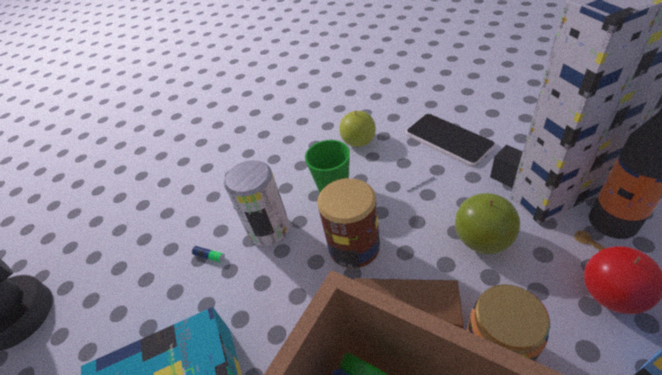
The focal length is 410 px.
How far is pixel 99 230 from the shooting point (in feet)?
2.22

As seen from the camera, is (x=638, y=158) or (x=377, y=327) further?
(x=638, y=158)

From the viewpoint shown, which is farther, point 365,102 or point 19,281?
point 365,102

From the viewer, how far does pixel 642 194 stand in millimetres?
474

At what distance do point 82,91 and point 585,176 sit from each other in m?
1.09

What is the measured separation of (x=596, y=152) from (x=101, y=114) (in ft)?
3.15

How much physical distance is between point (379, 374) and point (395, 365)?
98 mm

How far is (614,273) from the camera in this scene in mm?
439

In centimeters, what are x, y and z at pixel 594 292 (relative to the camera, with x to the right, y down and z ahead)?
(29.9, 11.9, 45.9)

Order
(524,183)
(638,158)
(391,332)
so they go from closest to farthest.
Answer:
1. (391,332)
2. (638,158)
3. (524,183)

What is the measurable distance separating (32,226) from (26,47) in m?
0.85

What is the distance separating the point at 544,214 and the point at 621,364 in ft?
0.64

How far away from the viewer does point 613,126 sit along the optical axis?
0.47m

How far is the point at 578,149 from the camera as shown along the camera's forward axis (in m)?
0.48

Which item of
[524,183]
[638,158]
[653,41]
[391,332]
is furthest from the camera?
[524,183]

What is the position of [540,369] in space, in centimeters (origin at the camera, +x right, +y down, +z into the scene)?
(14.9, 13.0, 28.8)

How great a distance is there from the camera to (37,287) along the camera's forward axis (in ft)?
1.88

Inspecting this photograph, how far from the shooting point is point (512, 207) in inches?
20.25

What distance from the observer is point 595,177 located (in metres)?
0.55

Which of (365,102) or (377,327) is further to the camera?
(365,102)

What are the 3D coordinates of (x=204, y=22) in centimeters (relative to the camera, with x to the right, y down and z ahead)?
(-37.4, -48.7, 119.6)

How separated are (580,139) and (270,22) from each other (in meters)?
0.91

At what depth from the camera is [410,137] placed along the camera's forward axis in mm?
728
